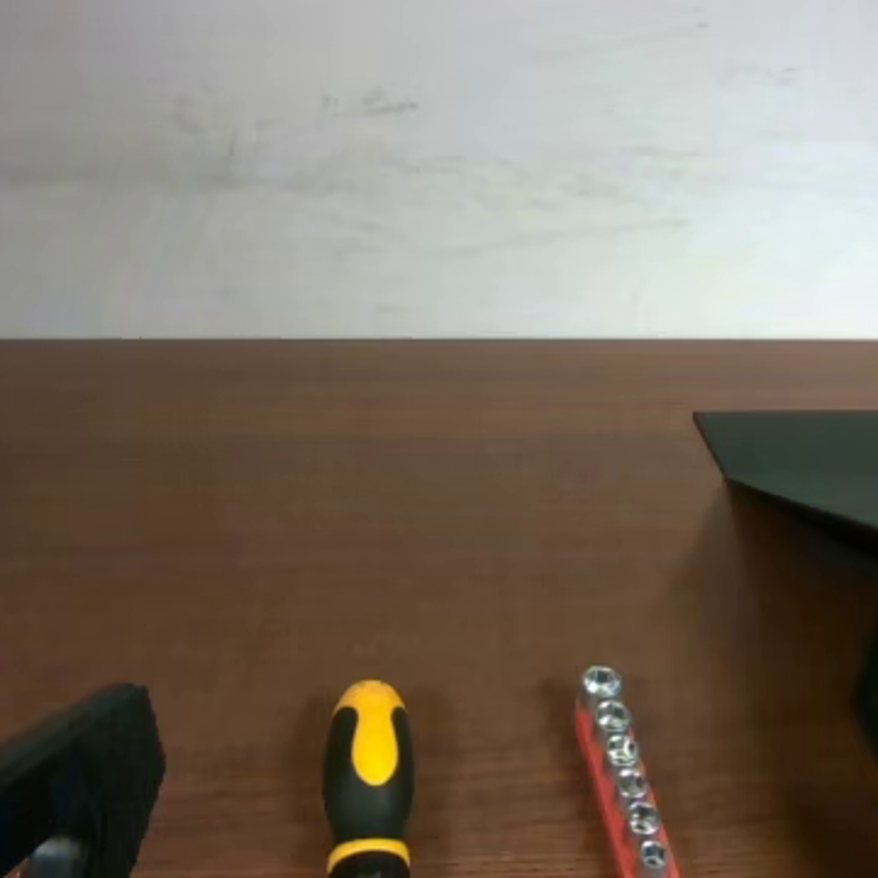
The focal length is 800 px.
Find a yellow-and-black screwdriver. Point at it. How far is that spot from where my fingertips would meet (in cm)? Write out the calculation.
Where the fingertips would meet: at (533, 721), depth ≈ 9.5 cm
Yellow-and-black screwdriver: at (371, 735), depth ≈ 26.6 cm
Ahead = object depth - fingertip depth = 26.6 - 9.5 = 17.1 cm
Right of the fingertips ≈ -5.6 cm
Down from the fingertips ≈ 6.5 cm
Total distance = √(ahead² + right² + down²) = √(17.1² + (-5.6)² + 6.5²) = 19.1 cm
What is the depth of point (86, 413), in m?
0.506
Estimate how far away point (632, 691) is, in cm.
33.0
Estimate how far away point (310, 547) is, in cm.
40.4
